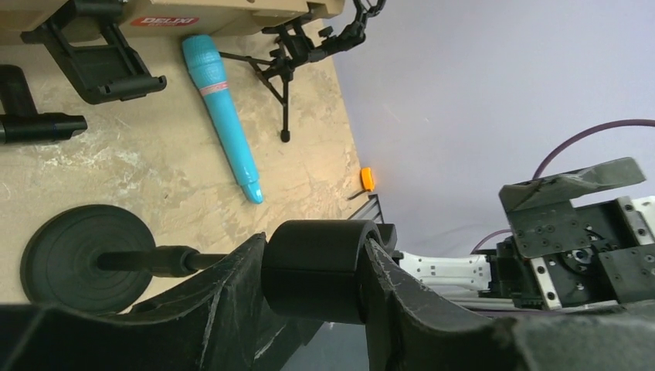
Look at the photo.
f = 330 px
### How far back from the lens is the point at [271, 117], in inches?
22 inches

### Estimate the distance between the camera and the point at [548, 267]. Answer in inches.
10 inches

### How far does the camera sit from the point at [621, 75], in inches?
23 inches

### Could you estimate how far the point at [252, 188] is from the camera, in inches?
19 inches

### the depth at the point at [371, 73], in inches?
30 inches

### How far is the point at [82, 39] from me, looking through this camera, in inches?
9 inches

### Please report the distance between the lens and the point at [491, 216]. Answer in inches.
30 inches

